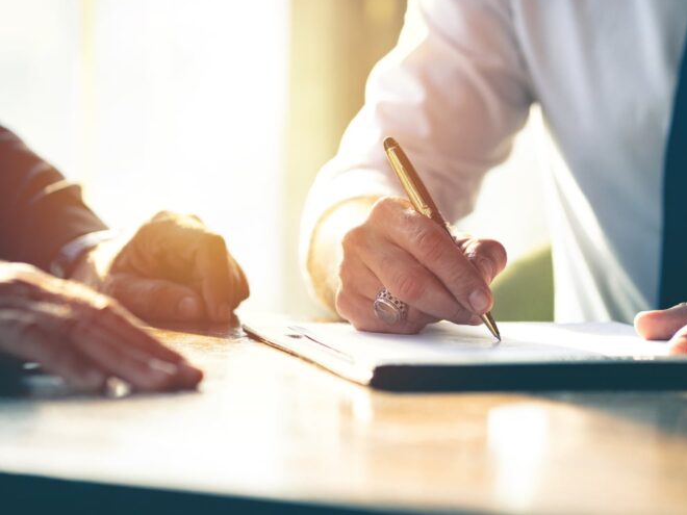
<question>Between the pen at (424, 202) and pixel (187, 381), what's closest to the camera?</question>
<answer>Pixel (187, 381)</answer>
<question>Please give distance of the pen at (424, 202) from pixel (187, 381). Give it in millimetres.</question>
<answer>242 mm</answer>
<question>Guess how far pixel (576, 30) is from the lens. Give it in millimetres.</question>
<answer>1109 mm</answer>
